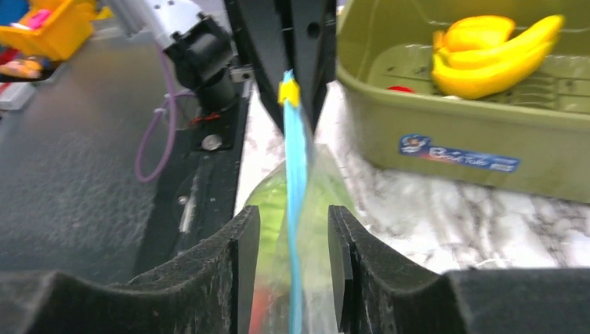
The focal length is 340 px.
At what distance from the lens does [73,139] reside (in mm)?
615

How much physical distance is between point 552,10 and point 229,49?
443 mm

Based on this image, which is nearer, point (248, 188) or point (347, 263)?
point (347, 263)

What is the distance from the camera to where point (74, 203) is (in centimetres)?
53.1

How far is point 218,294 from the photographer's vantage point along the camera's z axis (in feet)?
0.264

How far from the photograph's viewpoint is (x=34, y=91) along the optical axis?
2.371ft

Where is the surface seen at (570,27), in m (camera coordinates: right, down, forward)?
(0.373, -0.190, 0.440)

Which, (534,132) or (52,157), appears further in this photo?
(52,157)

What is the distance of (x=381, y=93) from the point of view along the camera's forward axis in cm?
30.7

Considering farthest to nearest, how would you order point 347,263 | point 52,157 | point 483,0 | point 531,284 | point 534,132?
point 52,157, point 483,0, point 534,132, point 347,263, point 531,284

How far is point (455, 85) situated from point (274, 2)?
1.092 feet

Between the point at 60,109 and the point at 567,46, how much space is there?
86.7 cm

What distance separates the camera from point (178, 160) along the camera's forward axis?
0.535 meters

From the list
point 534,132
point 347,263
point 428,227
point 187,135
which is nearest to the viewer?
point 347,263

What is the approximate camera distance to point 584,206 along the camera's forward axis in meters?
0.374

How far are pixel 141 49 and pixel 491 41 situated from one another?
2.171ft

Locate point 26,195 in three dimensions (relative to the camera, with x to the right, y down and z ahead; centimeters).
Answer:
(-43.3, 4.6, 56.1)

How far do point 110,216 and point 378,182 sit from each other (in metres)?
0.385

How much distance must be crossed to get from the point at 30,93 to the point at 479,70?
83.1 centimetres

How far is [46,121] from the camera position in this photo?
0.662m

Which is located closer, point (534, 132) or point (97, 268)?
point (534, 132)

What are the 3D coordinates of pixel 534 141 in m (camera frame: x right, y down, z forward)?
(0.216, -0.023, 0.294)

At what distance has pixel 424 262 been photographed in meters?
0.378
